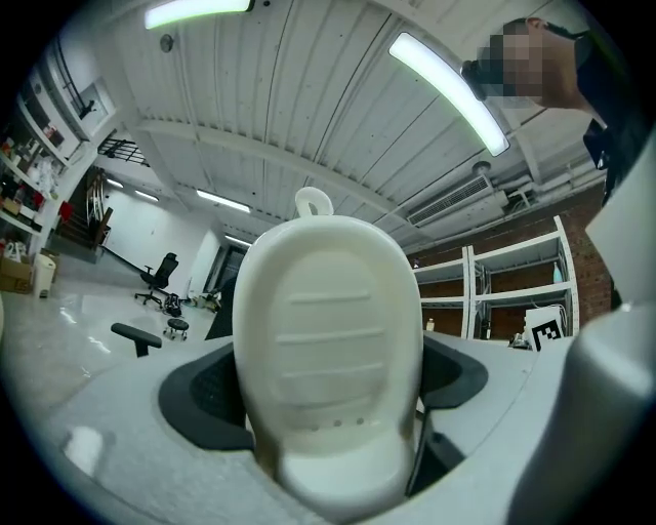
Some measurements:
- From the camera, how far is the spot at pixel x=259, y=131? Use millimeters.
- 1505 mm
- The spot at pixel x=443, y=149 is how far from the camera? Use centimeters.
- 121.2 cm
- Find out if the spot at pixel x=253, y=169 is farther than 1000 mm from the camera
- yes
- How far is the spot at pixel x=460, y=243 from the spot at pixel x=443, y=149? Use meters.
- 1.440 m
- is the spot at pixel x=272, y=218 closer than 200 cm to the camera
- no
